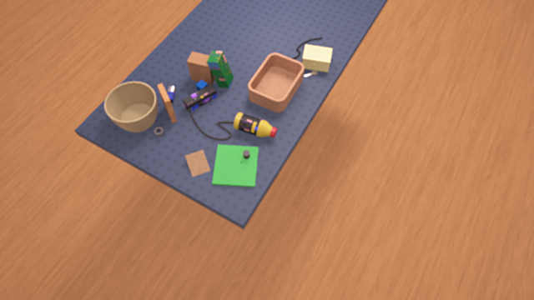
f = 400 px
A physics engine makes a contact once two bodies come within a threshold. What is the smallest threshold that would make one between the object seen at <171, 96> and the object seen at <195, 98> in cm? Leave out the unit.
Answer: 3.7
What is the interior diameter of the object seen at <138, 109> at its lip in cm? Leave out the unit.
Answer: 14.1
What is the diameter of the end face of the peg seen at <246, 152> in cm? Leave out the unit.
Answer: 2.1
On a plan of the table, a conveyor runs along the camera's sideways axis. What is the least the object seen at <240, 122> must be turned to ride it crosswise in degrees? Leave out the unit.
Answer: 69
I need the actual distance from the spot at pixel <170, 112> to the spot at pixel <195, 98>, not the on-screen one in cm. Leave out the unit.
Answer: 9.5
